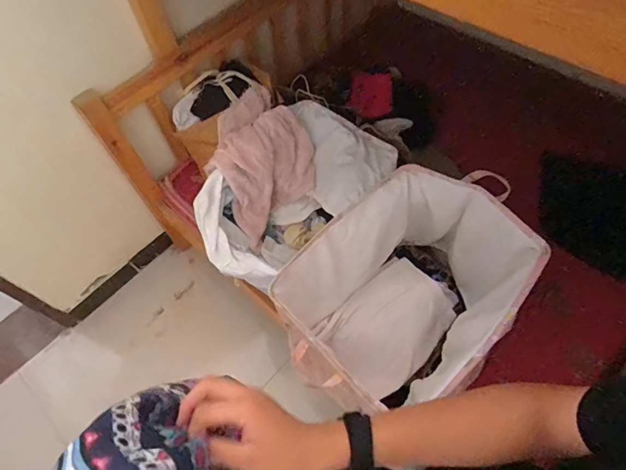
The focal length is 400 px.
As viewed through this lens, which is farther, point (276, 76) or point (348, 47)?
point (276, 76)

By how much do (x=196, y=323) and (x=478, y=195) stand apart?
4.683ft

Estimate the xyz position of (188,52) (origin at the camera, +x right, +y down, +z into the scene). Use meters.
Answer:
(-0.432, -0.633, 1.377)

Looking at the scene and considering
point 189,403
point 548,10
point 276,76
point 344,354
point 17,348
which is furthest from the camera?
point 17,348

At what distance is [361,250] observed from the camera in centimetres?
103.0

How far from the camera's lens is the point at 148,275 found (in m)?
1.863

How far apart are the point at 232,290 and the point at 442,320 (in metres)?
1.119

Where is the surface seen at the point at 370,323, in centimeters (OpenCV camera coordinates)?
(15.3, 23.6, 106.6)

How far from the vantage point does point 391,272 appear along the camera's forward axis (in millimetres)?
1068

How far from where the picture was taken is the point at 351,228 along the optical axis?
3.290 ft

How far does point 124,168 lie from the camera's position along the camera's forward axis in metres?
1.460

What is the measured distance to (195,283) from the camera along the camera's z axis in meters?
1.901

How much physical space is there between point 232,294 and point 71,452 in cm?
162.9

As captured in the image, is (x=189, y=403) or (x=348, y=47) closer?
(x=189, y=403)

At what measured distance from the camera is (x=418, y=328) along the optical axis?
3.500 feet

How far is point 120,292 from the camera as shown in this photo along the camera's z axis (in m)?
1.824

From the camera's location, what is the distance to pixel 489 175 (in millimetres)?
965

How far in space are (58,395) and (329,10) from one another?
1.793 metres

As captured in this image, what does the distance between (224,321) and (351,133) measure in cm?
111.1

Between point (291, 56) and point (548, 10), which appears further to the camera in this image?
point (291, 56)

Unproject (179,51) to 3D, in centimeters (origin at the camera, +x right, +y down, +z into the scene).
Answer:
(-45.4, -62.8, 135.9)

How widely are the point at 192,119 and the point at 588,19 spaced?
1.185 metres

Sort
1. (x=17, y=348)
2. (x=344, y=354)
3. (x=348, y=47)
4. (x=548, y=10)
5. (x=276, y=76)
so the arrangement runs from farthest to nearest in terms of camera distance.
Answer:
(x=17, y=348), (x=276, y=76), (x=348, y=47), (x=344, y=354), (x=548, y=10)
